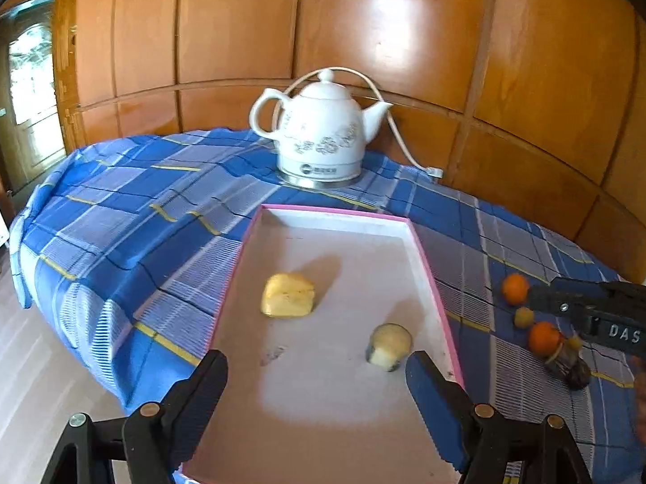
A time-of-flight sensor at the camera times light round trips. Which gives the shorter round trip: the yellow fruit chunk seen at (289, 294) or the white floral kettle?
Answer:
the yellow fruit chunk
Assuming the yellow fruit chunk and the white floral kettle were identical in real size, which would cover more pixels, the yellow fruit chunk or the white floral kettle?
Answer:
the yellow fruit chunk
